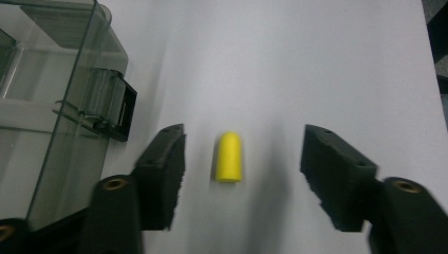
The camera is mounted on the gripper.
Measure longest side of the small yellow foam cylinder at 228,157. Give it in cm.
around 2.3 centimetres
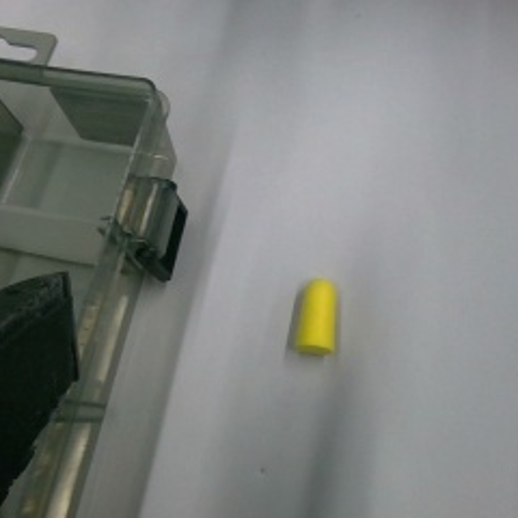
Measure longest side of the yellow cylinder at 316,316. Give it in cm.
around 2.4 centimetres
